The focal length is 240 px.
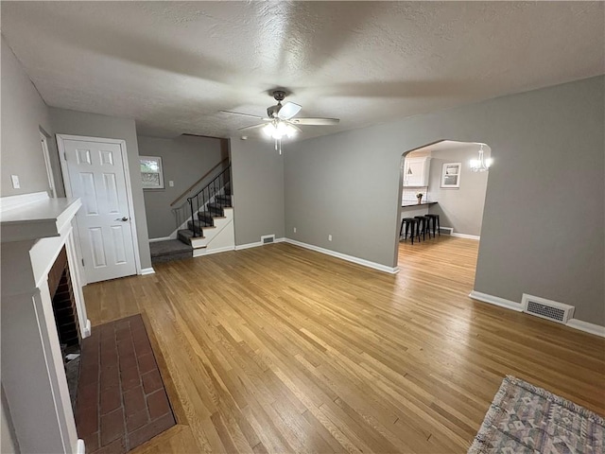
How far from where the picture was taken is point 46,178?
2.81 meters

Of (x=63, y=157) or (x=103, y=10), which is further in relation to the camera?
(x=63, y=157)

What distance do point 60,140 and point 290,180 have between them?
163 inches

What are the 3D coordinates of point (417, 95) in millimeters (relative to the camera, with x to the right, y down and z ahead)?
(1303, -1497, 2771)

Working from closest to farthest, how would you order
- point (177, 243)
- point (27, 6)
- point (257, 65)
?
point (27, 6), point (257, 65), point (177, 243)

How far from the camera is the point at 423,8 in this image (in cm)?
143

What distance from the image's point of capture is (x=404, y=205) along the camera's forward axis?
261 inches

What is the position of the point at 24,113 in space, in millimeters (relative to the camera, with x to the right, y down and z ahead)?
(-2416, -980, 2119)

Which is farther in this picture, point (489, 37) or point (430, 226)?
point (430, 226)

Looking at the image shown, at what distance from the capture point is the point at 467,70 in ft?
7.14

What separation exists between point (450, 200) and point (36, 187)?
331 inches

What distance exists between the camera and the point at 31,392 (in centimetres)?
115

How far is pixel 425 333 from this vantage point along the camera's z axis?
2568 mm

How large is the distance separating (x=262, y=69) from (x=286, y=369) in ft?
8.63

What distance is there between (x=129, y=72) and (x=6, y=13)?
814 millimetres

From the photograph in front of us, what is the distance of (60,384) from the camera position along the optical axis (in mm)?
1237

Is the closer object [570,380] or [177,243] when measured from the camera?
[570,380]

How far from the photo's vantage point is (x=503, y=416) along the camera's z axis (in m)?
1.64

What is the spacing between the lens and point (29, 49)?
6.11ft

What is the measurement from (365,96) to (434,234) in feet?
18.4

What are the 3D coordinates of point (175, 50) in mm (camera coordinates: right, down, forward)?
(-978, -1356, 1879)

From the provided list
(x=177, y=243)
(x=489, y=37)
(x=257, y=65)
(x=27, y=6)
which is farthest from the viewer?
(x=177, y=243)

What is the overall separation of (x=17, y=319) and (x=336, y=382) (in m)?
1.95
